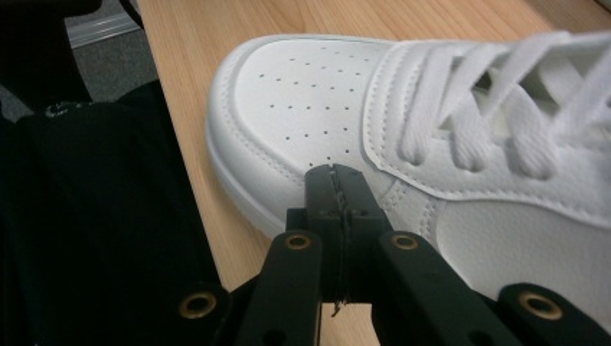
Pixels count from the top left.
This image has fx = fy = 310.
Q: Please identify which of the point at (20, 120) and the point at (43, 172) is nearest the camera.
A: point at (43, 172)
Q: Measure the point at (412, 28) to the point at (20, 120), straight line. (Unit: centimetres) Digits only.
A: 31.1
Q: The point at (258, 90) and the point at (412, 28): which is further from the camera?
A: point at (412, 28)
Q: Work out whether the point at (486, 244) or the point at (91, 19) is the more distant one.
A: point at (91, 19)
